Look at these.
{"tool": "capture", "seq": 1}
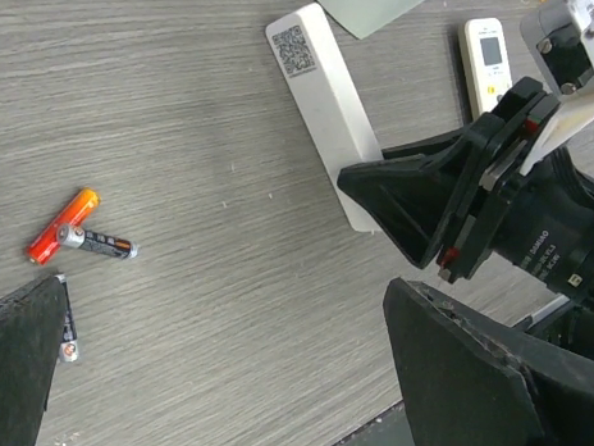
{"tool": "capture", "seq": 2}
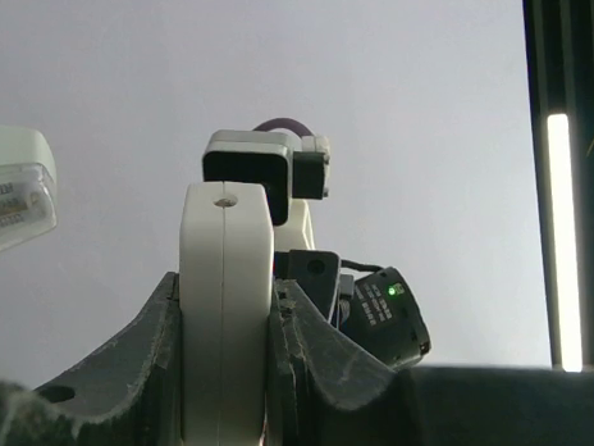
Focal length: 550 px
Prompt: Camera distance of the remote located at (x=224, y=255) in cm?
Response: about 11.0 centimeters

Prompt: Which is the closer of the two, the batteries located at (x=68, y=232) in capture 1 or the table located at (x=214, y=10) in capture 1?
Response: the batteries

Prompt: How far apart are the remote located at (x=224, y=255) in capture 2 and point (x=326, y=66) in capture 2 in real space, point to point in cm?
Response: about 77.1 centimeters

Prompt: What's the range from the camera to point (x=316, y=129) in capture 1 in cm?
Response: about 36.3 centimeters

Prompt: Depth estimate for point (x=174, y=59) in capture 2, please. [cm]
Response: about 77.4 centimeters

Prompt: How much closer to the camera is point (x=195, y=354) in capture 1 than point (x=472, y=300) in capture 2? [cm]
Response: 65.3 centimeters

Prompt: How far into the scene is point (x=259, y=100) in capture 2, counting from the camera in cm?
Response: about 81.6 centimeters

